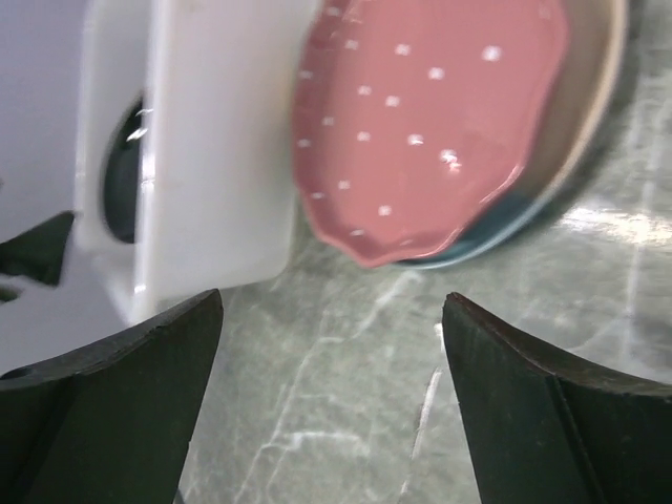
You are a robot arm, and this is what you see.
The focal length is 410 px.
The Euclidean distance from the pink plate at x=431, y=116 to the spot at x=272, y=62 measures 0.139 metres.
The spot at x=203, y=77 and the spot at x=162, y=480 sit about 0.232 metres from each other.
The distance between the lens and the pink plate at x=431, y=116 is 0.220 metres.
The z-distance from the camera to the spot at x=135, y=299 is 0.265 metres.
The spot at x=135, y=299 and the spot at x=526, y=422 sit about 0.251 metres from each other.
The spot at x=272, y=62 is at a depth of 0.295 metres.
